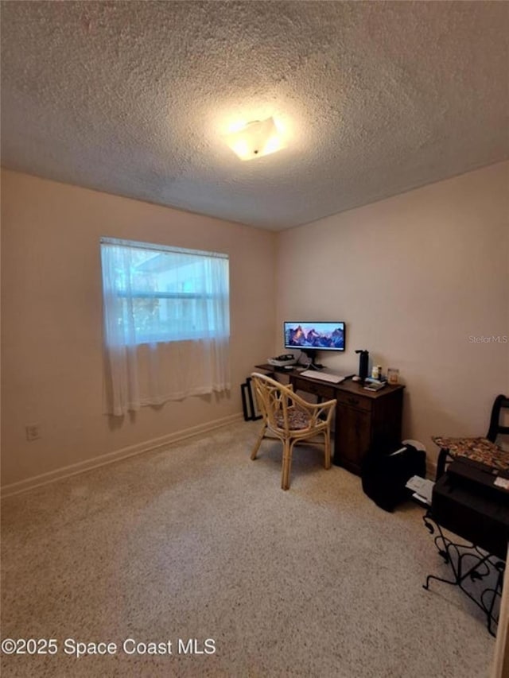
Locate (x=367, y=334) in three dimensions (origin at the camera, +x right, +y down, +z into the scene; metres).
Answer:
(1.09, -0.05, 2.66)

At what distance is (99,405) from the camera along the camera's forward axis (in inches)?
94.2

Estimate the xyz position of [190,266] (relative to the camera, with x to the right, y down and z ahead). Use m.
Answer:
(-0.66, -0.74, 2.82)

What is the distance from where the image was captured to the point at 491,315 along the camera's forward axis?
6.38 ft

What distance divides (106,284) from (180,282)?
2.21 feet

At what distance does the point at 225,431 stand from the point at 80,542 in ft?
5.25

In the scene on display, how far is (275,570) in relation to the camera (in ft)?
4.72

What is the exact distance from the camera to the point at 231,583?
1.37 meters

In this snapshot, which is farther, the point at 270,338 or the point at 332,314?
the point at 270,338

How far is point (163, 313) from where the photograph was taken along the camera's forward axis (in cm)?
268

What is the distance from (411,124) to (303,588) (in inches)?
96.4

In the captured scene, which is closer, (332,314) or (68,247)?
(68,247)

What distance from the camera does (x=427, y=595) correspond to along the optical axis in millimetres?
1307

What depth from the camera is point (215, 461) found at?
2469mm

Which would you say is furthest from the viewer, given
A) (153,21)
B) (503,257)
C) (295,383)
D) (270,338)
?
(270,338)

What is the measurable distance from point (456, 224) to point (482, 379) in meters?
1.17

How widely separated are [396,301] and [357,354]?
0.62 meters

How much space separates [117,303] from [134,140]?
1.26m

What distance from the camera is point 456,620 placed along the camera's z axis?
1.20 m

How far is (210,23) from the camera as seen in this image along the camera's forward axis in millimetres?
948

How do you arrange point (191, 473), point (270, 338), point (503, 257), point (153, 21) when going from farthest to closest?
point (270, 338) → point (191, 473) → point (503, 257) → point (153, 21)

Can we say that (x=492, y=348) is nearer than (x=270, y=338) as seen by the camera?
Yes

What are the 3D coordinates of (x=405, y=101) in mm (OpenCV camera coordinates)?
(723, -1141, 1320)
